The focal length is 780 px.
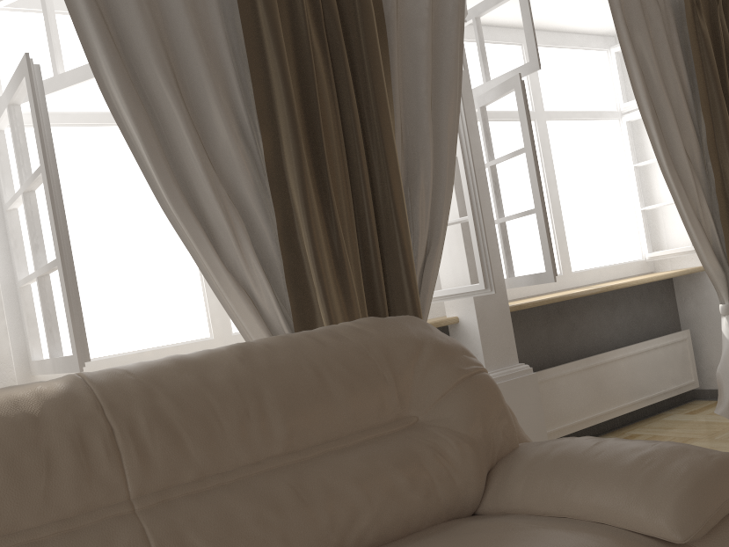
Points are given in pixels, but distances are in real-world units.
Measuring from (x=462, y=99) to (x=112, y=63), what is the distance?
4.81 ft

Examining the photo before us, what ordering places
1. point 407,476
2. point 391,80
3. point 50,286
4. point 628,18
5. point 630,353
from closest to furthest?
point 407,476
point 50,286
point 391,80
point 628,18
point 630,353

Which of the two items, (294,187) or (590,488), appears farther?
(294,187)

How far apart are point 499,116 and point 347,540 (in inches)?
124

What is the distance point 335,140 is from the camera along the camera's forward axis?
256cm

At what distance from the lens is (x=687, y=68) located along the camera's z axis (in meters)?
3.79

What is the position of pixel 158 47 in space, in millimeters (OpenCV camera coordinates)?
(-593, -650, 2290)

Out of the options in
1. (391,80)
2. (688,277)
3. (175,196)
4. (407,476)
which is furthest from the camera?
(688,277)

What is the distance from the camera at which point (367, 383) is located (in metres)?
1.69

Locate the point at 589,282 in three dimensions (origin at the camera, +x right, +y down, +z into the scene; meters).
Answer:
(1.30, 0.05, 4.46)

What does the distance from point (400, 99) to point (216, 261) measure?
3.18 feet

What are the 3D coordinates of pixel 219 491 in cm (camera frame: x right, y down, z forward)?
(-26, 40, 142)

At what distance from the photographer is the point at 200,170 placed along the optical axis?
231 cm

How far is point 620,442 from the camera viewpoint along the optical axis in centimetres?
158

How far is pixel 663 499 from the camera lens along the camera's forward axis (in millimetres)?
1331

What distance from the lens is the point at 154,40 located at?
2.28 metres

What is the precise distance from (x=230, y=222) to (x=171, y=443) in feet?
3.43

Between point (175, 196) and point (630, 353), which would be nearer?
point (175, 196)

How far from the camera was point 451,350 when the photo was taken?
1840 mm

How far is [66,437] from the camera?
1.36m

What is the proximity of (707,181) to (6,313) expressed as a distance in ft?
10.4

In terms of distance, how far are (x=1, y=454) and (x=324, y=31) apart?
175 centimetres
